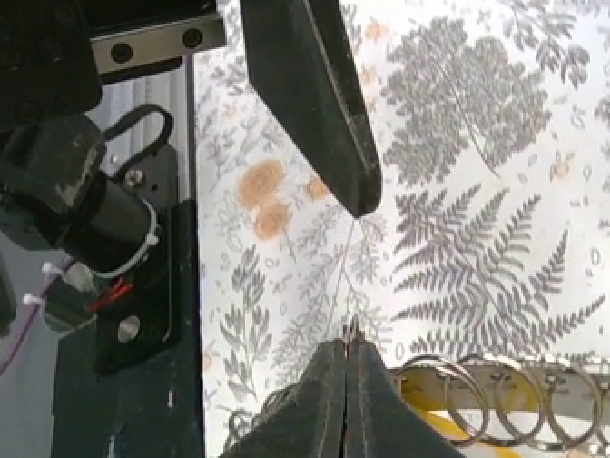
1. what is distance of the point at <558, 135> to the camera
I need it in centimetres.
38.7
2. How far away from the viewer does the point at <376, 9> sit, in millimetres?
548
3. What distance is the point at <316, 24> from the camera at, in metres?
0.151
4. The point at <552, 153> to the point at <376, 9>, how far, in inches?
8.7
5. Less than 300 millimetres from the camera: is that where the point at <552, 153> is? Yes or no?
no
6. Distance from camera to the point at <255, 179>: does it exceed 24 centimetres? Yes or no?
yes
